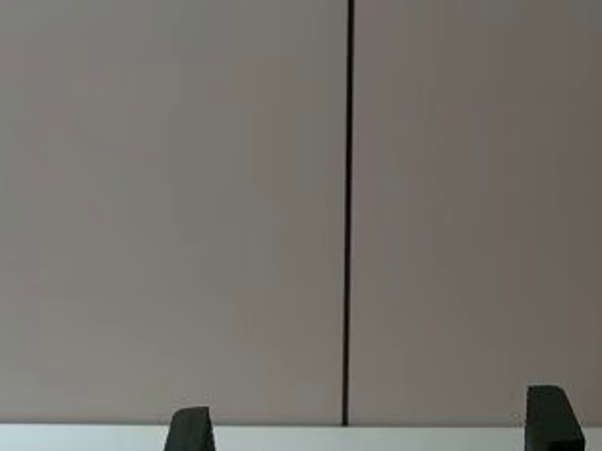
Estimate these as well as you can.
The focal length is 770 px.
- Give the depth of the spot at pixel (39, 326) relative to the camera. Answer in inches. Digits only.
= 20.8
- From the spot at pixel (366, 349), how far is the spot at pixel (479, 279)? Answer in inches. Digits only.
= 3.5
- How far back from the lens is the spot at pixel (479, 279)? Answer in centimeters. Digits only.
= 49.1
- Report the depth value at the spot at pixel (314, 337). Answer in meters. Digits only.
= 0.515
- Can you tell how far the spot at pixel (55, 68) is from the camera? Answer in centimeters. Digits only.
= 46.5
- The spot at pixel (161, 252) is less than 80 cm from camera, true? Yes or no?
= yes
